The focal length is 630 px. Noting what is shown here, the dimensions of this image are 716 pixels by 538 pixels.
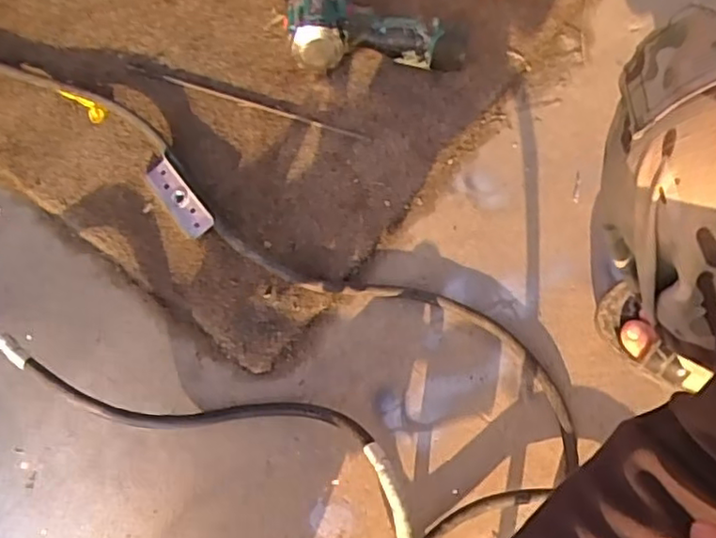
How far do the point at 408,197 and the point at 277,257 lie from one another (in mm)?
153

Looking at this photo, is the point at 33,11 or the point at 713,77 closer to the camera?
the point at 713,77

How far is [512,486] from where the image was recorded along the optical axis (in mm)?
537

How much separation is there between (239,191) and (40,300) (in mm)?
215

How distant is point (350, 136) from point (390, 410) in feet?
0.978

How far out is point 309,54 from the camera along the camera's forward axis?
0.694 m

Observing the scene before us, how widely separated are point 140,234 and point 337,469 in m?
0.295

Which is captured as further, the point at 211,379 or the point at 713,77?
the point at 211,379

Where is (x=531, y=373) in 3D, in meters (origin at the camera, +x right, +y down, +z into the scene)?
(0.160, 0.097, 0.578)

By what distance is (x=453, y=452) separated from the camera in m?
0.549

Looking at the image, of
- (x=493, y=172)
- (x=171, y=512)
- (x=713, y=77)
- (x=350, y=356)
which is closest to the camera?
(x=713, y=77)

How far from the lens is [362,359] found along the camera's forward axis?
1.911 feet

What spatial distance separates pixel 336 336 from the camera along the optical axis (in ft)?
1.945

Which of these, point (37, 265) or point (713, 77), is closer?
point (713, 77)

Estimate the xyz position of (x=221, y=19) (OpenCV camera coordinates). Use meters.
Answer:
(-0.165, -0.302, 0.756)

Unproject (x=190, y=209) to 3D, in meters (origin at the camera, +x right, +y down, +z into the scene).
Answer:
(-0.167, -0.059, 0.624)

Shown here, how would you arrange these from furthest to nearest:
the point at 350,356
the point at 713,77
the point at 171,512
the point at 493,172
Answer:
the point at 493,172, the point at 350,356, the point at 171,512, the point at 713,77

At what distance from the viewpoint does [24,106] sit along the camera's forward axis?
67.9cm

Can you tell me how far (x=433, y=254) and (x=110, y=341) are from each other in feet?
1.054

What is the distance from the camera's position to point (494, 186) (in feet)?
2.205

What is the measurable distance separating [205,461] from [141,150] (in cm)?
33.1

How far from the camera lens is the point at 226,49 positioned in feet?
2.397

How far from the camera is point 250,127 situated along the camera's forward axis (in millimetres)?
687
